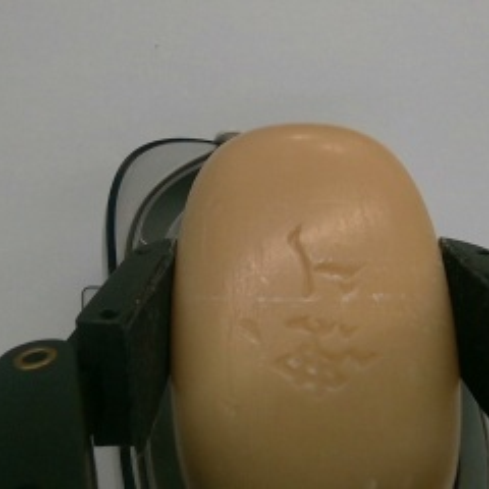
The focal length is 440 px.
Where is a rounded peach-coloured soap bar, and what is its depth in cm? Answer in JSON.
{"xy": [316, 369], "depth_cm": 7.4}
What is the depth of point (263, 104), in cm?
21.6
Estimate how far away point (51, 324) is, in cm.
16.2
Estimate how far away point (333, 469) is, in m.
0.07
